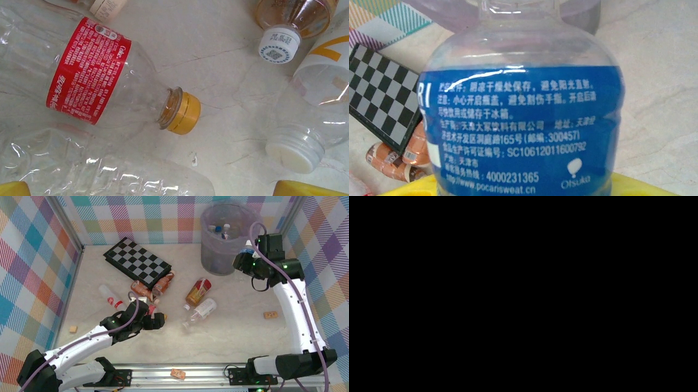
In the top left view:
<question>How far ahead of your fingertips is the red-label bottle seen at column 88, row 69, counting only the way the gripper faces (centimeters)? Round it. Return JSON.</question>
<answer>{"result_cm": 5}</answer>
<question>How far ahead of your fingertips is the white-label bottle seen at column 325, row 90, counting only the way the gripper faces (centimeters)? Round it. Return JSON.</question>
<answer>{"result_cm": 12}</answer>
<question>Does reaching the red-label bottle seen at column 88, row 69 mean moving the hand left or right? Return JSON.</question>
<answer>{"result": "left"}</answer>
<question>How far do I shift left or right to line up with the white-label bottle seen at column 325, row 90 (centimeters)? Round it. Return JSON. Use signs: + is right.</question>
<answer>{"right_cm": 15}</answer>
